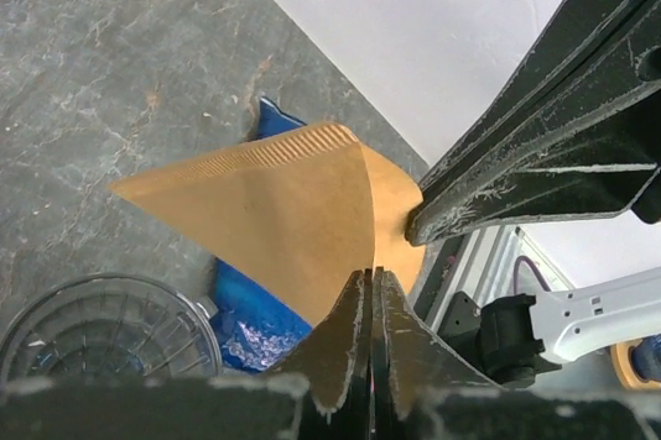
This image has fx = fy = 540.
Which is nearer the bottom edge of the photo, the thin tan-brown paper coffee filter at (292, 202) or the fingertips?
the fingertips
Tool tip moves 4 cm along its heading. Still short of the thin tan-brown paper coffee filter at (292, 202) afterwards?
no
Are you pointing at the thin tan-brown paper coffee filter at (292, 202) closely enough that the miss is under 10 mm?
no
